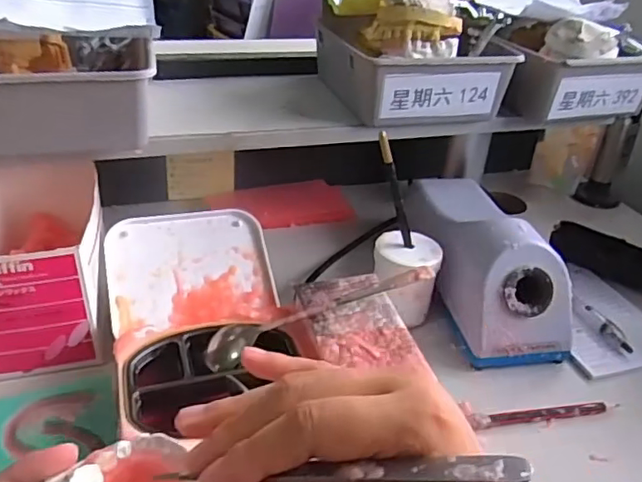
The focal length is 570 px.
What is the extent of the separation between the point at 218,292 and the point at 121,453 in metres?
0.230

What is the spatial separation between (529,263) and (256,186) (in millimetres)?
361

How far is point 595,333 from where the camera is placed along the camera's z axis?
0.498m

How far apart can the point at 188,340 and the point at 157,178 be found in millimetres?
306

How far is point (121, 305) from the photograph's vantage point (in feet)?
1.415

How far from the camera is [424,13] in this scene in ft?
1.607

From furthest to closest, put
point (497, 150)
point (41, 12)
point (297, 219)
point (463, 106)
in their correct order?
point (497, 150), point (297, 219), point (463, 106), point (41, 12)

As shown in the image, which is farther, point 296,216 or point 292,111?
point 296,216

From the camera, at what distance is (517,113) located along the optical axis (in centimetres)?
56.8

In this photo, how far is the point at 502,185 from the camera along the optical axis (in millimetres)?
801

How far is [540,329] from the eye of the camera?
0.449m

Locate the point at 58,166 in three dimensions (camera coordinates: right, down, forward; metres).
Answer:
(-0.226, -0.064, 0.495)

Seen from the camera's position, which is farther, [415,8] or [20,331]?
[415,8]

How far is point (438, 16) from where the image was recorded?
49.4 cm

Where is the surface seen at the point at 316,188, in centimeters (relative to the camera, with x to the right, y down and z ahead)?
(-0.6, -6.6, 71.5)

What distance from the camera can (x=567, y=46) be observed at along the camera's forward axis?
0.542 metres

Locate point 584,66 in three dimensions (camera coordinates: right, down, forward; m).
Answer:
(0.248, -0.164, 0.534)

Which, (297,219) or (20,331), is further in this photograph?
(297,219)

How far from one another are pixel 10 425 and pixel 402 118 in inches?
15.15

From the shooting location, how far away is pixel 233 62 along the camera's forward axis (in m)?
0.619

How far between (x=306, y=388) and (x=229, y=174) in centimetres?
50.0

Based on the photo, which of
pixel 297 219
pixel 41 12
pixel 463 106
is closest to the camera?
pixel 41 12

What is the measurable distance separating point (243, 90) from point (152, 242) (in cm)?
20.4
